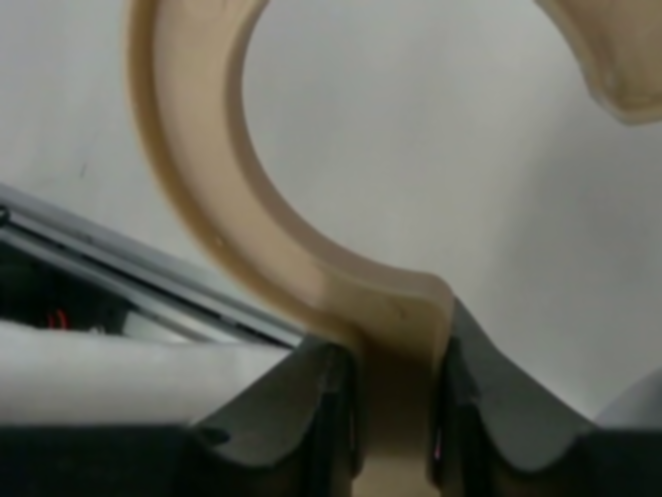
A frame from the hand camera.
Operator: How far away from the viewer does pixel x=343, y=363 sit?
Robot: It's roughly 103mm from the lens.
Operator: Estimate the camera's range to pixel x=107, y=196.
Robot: Somewhere near 650mm.
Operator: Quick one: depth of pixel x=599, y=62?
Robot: Depth: 88mm.
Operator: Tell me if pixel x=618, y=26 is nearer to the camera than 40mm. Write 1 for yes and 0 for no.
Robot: 0
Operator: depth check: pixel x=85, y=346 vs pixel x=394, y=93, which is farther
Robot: Pixel x=394, y=93 is further.
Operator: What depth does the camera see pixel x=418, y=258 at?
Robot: Pixel x=418, y=258 sits about 534mm away.
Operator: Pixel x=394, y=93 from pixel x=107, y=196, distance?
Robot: ~290mm
